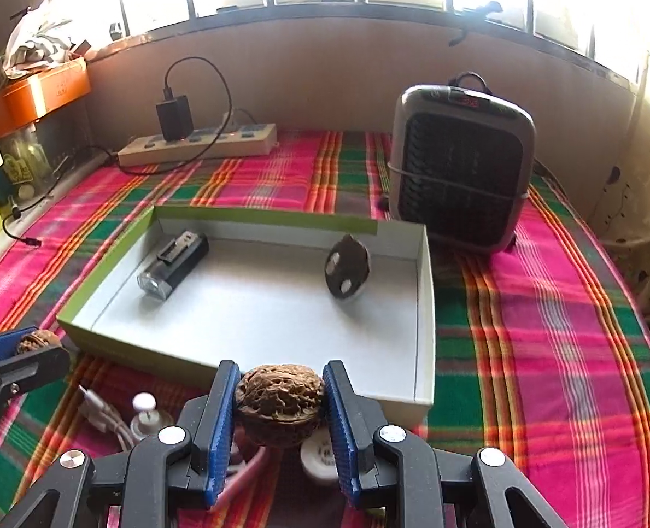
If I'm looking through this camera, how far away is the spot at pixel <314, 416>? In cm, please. 9.7 centimeters
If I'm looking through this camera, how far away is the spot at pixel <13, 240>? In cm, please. 32.2 centimeters
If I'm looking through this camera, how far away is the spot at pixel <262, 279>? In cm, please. 25.2 centimeters
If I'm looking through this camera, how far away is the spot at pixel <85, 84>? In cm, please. 43.5 centimeters
